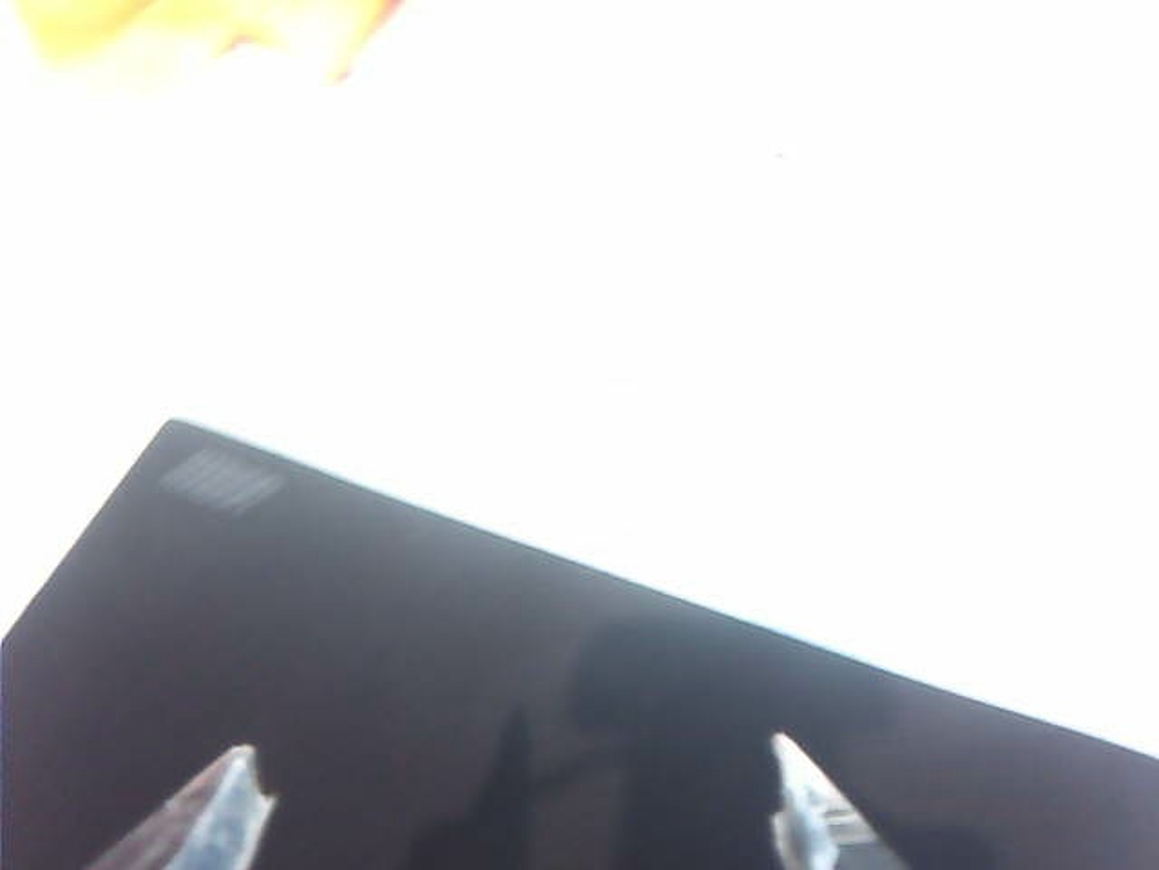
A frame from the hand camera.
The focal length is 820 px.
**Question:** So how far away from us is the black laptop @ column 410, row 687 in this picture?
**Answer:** Depth: 24.6cm.

